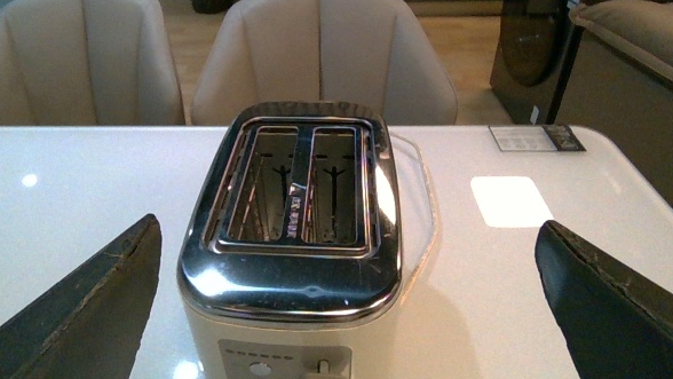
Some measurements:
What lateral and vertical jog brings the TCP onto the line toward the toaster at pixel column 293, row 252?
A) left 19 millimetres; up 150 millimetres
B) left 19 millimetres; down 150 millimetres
B
